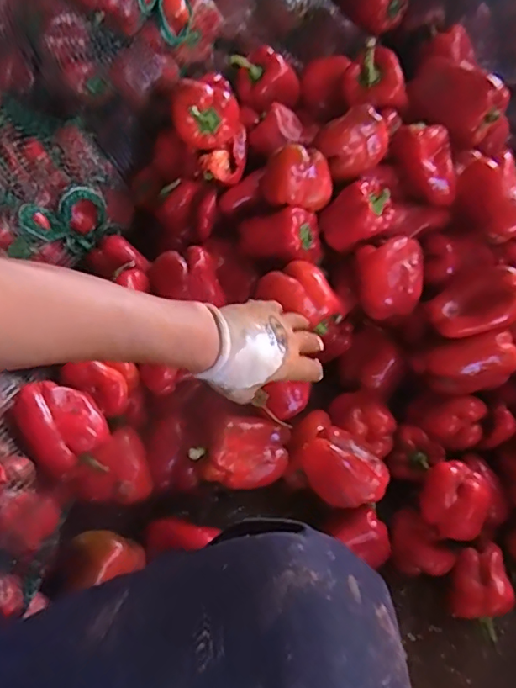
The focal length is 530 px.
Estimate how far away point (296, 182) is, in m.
0.638
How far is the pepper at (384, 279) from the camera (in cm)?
66.7
